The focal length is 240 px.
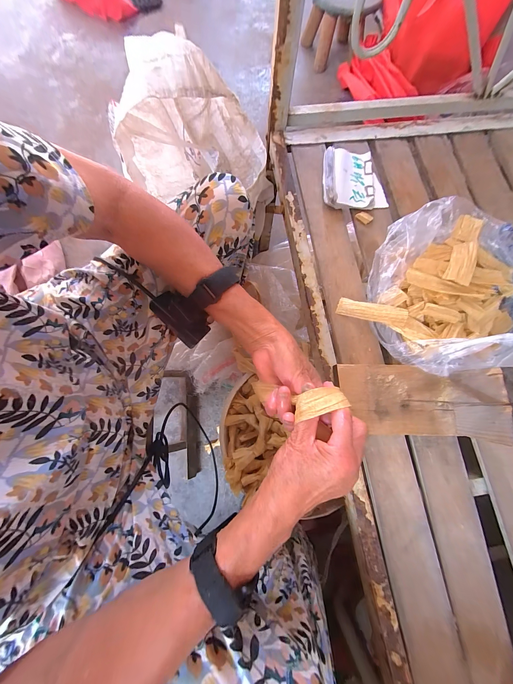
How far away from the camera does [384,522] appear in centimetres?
28.8

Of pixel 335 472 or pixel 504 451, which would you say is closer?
pixel 335 472

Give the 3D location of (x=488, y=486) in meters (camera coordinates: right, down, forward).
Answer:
(0.297, 0.186, 0.307)

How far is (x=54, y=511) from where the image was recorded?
0.664ft

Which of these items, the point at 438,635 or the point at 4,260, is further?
the point at 438,635

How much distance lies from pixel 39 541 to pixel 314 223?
47.4 cm

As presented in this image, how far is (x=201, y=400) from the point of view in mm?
656

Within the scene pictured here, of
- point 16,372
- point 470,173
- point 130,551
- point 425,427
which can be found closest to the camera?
point 16,372

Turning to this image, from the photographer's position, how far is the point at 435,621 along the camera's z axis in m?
0.27

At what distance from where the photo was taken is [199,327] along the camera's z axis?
27.9 cm

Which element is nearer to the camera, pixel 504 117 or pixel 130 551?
pixel 130 551

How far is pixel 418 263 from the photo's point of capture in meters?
0.33

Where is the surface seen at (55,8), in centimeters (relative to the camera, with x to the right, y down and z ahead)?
(-75.0, -124.7, 89.6)

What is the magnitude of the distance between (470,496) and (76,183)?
0.53m

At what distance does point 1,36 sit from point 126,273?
4.542 ft

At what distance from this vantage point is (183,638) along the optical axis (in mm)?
186

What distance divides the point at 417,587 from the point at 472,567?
0.243 ft

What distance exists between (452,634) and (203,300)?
0.47 metres

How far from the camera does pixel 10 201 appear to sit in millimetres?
155

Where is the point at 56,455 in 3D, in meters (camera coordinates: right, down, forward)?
(-0.165, 0.094, 0.199)

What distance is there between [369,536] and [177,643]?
221 mm

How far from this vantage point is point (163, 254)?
0.785ft

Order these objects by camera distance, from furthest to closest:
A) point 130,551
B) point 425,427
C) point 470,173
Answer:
point 470,173, point 425,427, point 130,551
